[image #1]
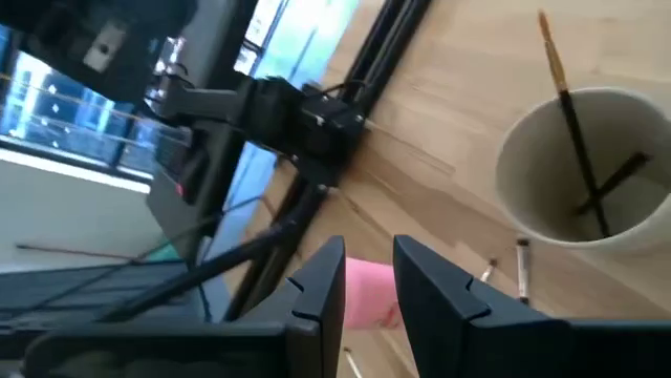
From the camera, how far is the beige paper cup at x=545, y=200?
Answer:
21 cm.
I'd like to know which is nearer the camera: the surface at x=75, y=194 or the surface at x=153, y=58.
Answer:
The surface at x=153, y=58.
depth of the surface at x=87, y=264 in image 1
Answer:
301 cm.
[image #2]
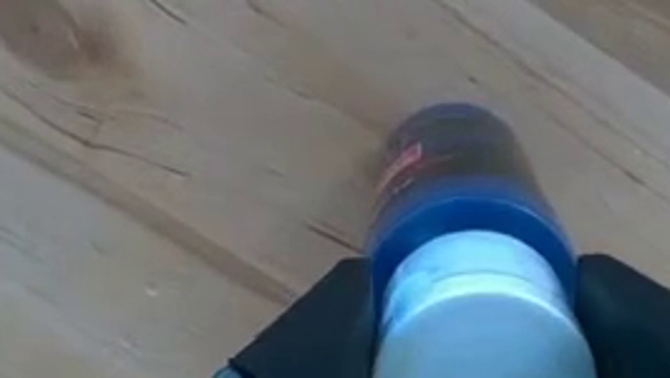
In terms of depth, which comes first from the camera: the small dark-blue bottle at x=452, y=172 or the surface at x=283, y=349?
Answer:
The surface at x=283, y=349.
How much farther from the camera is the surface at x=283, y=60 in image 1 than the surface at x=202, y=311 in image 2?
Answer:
267 cm.
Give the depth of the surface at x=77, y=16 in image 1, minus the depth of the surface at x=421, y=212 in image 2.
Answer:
11 cm.
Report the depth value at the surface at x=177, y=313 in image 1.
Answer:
264 cm.
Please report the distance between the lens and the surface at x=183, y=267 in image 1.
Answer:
306 cm.
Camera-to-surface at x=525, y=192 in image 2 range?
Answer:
12 cm.
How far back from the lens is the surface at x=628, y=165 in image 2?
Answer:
19 cm.
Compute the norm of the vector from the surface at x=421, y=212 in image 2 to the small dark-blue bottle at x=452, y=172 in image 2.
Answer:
2 cm.
